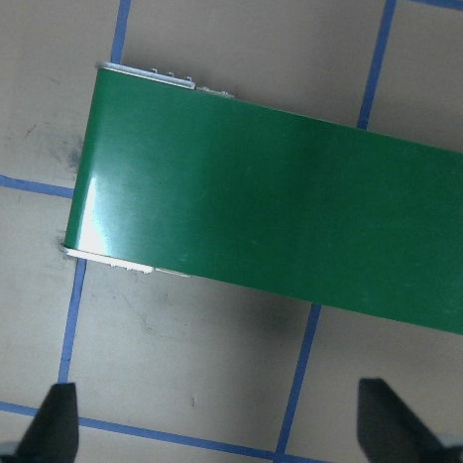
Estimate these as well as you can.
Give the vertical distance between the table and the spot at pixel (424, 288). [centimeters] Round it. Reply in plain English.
Measured up from the table, the spot at pixel (424, 288) is at 7 cm.
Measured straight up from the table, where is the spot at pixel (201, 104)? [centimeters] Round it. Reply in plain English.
Relative to the table, the height of the spot at pixel (201, 104) is 7 cm.
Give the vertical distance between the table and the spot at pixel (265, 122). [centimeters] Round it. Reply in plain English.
Measured up from the table, the spot at pixel (265, 122) is at 7 cm.
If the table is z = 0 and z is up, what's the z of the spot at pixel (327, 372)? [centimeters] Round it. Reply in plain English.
Measured up from the table, the spot at pixel (327, 372) is at 0 cm.
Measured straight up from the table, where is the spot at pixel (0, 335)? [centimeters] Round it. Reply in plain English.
Relative to the table, the height of the spot at pixel (0, 335) is 0 cm.
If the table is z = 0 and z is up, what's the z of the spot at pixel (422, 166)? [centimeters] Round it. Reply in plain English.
Measured up from the table, the spot at pixel (422, 166) is at 7 cm.
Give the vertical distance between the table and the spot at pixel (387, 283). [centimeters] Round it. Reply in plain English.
The spot at pixel (387, 283) is 7 cm above the table.
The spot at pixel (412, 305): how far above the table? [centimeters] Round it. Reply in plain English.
Measured up from the table, the spot at pixel (412, 305) is at 7 cm.
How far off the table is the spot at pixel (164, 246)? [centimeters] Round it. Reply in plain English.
Measured up from the table, the spot at pixel (164, 246) is at 7 cm.
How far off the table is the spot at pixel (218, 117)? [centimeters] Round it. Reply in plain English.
The spot at pixel (218, 117) is 7 cm above the table.
